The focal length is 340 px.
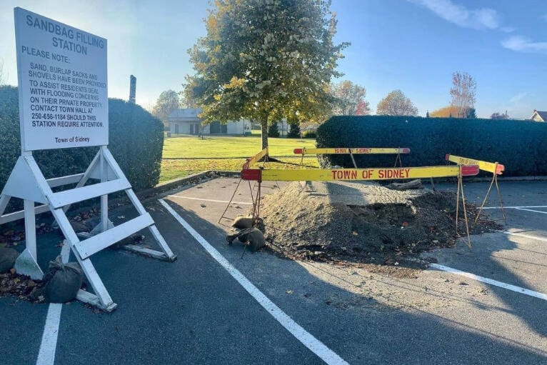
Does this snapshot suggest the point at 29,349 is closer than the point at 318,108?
Yes

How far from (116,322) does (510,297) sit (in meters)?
4.17

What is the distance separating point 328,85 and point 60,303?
15.8m

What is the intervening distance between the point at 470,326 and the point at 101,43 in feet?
17.5

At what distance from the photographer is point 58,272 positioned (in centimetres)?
352

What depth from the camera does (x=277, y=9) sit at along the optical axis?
15352 millimetres

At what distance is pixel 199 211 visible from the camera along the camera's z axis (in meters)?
7.24

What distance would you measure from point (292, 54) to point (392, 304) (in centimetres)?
1361

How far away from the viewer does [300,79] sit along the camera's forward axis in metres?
15.3

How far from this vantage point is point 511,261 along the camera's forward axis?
4.83 m

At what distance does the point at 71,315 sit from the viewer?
324 cm

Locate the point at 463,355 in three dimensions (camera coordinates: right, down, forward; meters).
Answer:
(1.55, 1.41, 2.75)

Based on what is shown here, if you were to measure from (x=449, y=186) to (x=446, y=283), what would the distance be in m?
9.16

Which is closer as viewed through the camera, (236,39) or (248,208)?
(248,208)

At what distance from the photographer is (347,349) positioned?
2.81 metres

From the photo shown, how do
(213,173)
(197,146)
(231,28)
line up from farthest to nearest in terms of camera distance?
(197,146) → (231,28) → (213,173)

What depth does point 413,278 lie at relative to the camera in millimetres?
4211

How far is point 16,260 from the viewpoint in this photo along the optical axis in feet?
12.9

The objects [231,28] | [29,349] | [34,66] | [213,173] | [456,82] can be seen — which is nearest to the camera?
[29,349]

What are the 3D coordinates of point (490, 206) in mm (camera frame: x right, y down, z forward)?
(5483, 612, 8492)

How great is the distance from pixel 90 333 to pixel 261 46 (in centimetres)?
1445

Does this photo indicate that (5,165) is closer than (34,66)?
No

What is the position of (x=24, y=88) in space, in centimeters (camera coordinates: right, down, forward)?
(-262, -98, 354)
